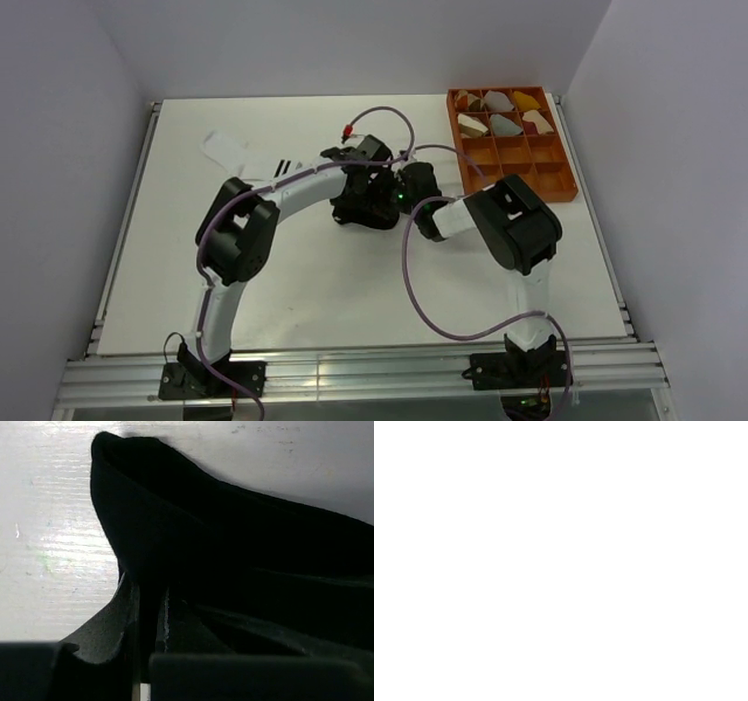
The lateral move that lines the hand up with the black sock @ [182, 513] is 1 centimeter to the right.
